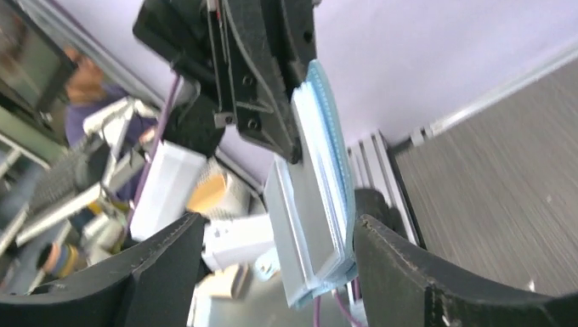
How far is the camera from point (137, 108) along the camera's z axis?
0.669m

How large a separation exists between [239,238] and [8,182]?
12.717 ft

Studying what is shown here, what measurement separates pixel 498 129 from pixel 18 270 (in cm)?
369.1

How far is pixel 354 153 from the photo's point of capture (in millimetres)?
797

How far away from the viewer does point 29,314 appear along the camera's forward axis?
0.047m

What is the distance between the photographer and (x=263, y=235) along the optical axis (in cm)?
49.3

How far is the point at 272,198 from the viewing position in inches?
10.21

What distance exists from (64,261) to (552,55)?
134.57 inches

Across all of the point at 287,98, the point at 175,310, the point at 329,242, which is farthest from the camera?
the point at 287,98

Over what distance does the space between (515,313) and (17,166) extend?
14.412 feet

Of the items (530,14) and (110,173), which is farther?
(530,14)

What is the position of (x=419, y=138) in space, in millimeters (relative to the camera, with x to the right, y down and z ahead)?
(254, -49, 721)

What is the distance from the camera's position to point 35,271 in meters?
3.085

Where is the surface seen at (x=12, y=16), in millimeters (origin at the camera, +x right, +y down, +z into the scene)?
(-379, -202, 500)

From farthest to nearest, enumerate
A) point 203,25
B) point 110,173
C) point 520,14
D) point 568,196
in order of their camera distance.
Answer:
point 520,14
point 110,173
point 568,196
point 203,25

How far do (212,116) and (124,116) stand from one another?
0.365 metres

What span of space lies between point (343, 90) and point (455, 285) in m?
0.676

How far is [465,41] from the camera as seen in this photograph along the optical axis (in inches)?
26.19

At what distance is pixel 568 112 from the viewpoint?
534mm

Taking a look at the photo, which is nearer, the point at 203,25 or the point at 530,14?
the point at 203,25

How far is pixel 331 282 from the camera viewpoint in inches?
7.71

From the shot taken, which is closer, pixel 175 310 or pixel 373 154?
pixel 175 310

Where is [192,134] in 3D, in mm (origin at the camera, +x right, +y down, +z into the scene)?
(-96, -29, 366)
